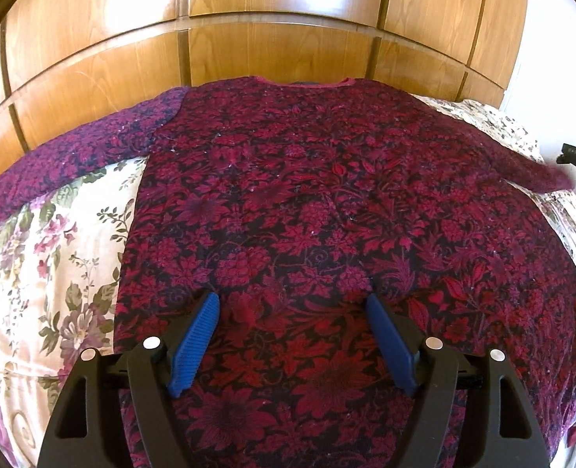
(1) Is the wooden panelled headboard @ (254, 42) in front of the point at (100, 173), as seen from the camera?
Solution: no
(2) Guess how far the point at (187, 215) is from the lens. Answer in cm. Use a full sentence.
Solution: In this image, the depth of the point at (187, 215) is roughly 13.2 cm.
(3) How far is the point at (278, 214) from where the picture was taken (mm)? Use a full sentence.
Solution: From where the picture was taken, the point at (278, 214) is about 136 mm away.
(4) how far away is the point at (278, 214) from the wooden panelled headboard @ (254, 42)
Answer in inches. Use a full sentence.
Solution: The distance separating the wooden panelled headboard @ (254, 42) and the point at (278, 214) is roughly 15.2 in.
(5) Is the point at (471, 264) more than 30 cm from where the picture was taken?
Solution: no
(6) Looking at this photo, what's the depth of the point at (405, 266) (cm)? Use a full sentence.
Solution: The distance from the camera to the point at (405, 266) is 11.5 cm.
